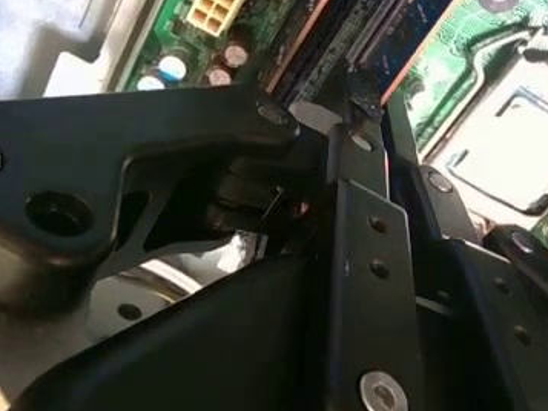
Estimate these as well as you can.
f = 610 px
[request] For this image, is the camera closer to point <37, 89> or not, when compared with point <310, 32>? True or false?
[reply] False
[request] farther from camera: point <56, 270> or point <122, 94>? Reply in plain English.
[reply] Of point <56, 270> and point <122, 94>, the one farther from the camera is point <122, 94>.
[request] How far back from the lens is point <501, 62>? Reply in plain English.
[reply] The distance between the lens and point <501, 62> is 17.1cm.
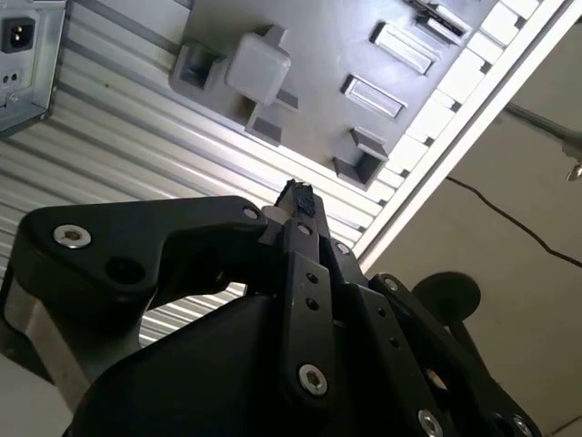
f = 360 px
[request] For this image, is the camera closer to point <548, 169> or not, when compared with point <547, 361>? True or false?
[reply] True
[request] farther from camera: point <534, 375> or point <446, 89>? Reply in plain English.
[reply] Of point <534, 375> and point <446, 89>, the one farther from the camera is point <534, 375>.
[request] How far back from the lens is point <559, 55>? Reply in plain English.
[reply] The distance between the lens and point <559, 55> is 106.1cm.
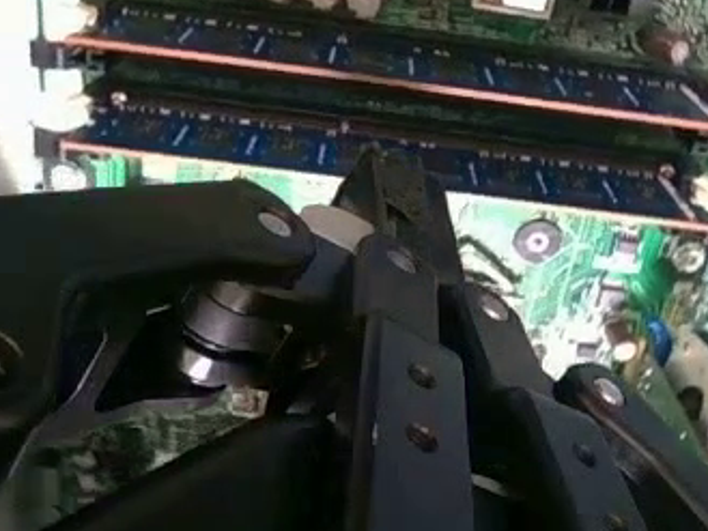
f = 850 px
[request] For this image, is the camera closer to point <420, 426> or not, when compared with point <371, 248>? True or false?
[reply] True
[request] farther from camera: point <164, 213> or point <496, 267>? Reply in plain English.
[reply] Of point <164, 213> and point <496, 267>, the one farther from the camera is point <496, 267>.
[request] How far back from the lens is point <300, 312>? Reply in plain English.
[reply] The distance between the lens and point <300, 312> is 10.8cm.
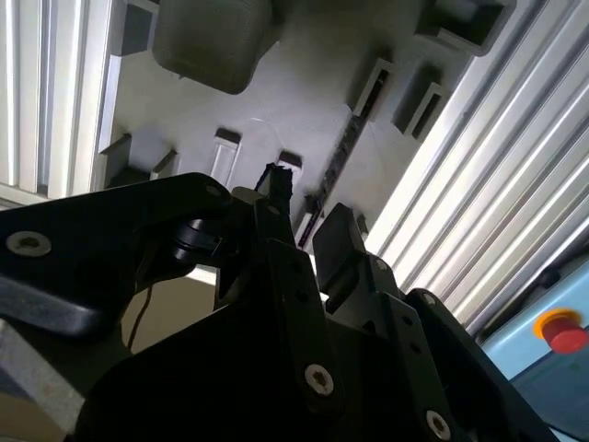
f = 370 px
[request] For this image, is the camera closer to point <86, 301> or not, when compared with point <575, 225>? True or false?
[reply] True
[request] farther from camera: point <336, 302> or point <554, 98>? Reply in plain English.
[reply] Of point <336, 302> and point <554, 98>, the one farther from the camera is point <554, 98>.
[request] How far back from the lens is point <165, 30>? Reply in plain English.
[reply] The distance between the lens and point <165, 30> is 10.1cm.
